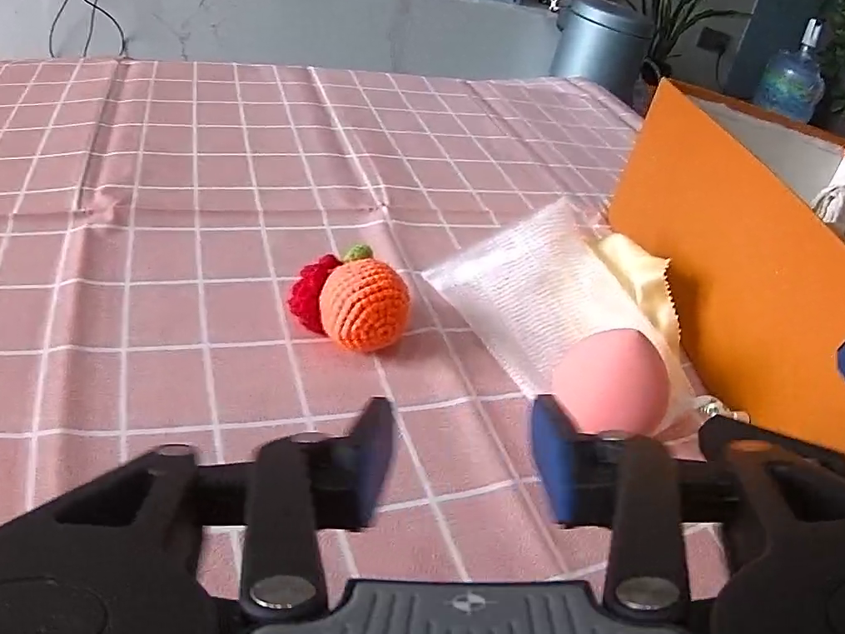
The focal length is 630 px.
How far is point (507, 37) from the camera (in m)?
1.69
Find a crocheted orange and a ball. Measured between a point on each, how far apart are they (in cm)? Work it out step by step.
Crocheted orange: pixel (365, 310), depth ≈ 26.7 cm
Ball: pixel (610, 382), depth ≈ 25.3 cm
Offset across the image ≈ 10.8 cm
Depth offset = 26.7 - 25.3 = 1.4 cm
Distance = sqrt(offset across the image^2 + depth offset^2) = sqrt(10.8^2 + 1.4^2) = 10.9 cm
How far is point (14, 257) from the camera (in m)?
0.26
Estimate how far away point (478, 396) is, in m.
0.28
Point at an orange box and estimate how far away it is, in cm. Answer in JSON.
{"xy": [755, 274], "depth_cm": 30.1}
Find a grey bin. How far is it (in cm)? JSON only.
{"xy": [602, 39], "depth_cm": 156.7}
